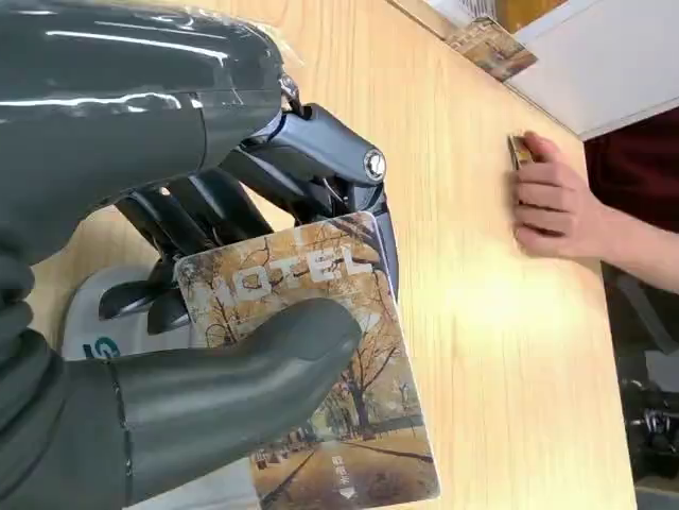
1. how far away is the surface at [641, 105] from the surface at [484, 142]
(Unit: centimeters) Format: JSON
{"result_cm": 19.6}
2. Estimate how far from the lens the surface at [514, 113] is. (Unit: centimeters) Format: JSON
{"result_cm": 44.4}
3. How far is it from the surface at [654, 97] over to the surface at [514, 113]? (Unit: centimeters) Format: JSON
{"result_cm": 13.9}
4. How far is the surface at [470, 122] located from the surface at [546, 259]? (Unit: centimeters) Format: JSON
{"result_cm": 15.0}
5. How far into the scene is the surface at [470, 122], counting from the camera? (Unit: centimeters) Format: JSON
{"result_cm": 39.0}
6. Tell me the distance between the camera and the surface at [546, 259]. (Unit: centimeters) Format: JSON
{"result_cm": 42.7}
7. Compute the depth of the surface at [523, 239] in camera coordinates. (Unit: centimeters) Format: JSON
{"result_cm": 40.2}
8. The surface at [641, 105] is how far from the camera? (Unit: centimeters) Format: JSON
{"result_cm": 45.3}
